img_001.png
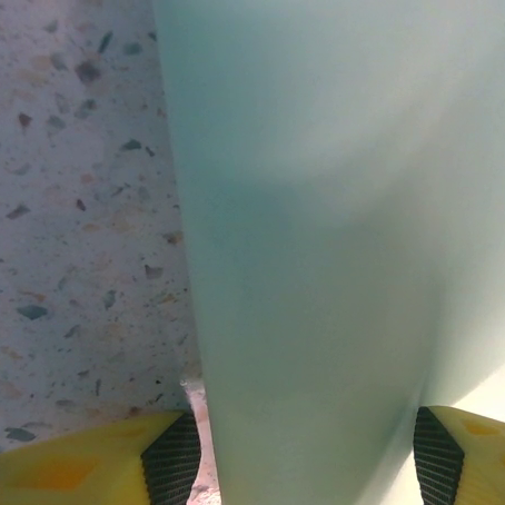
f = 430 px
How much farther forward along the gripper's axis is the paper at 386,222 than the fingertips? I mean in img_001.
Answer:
Counting only the direction the gripper points, the paper at 386,222 is ahead of the jaw tips by 0.5 inches.
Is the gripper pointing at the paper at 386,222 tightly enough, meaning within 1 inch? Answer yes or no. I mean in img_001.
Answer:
No
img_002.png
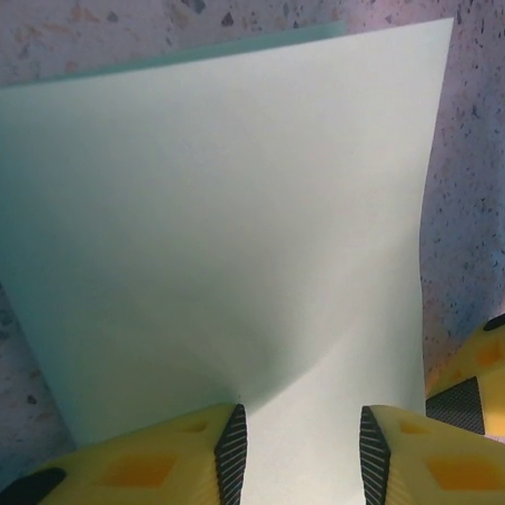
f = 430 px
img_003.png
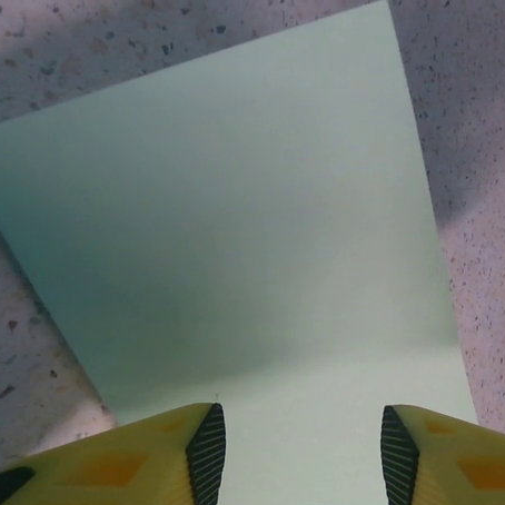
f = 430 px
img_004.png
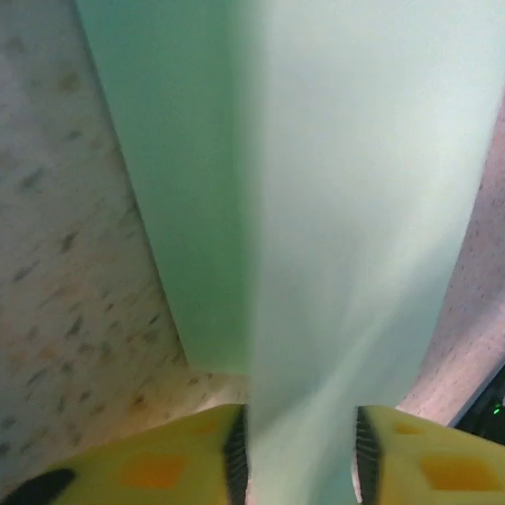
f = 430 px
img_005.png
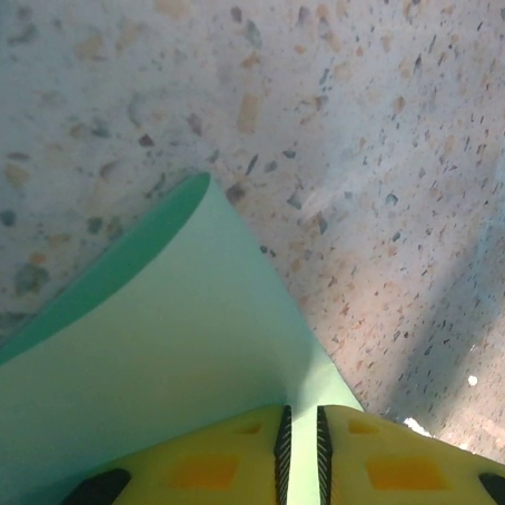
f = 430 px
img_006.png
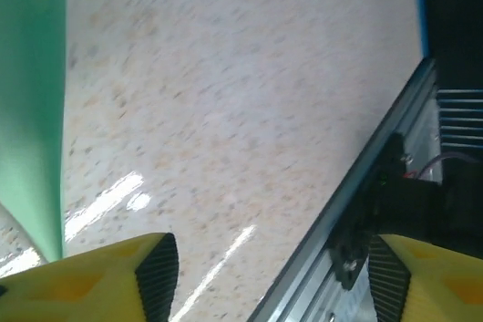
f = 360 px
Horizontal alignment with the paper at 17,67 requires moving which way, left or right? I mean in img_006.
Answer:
Relative to the end effector, the paper at 17,67 falls on the left.
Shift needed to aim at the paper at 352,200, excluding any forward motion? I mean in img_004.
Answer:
Depth aside, aligning with the paper at 352,200 needs a move of 0.4 inches to the right and 1.8 inches up.
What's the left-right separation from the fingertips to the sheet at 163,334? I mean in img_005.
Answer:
With respect to the gripper tips, the lateral displacement of the sheet at 163,334 is 0.8 inches to the left.
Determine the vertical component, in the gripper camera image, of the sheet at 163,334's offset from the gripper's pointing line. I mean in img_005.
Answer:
Looking through the wrist camera, the vertical separation between the gripper's forward line and the sheet at 163,334 is 1.4 inches up.
